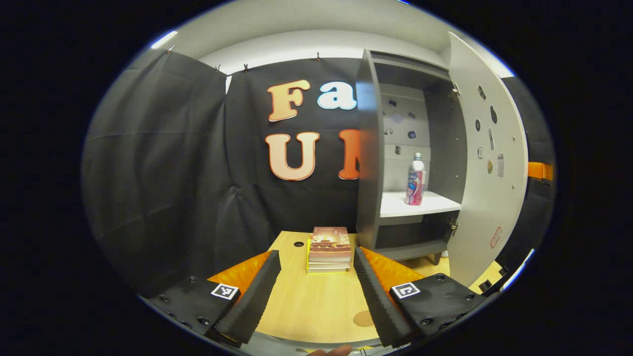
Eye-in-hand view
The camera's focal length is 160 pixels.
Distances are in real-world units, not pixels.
The spot at pixel (435, 118) lies at a distance from the spot at pixel (246, 203) of about 47.9 inches.
The spot at pixel (369, 235) appears at a camera distance of 18.6 inches.
The camera sees the spot at pixel (379, 261) at a depth of 4.4 inches.
In this photo, of the spot at pixel (246, 203) and the spot at pixel (435, 118), the one closer to the camera is the spot at pixel (435, 118).
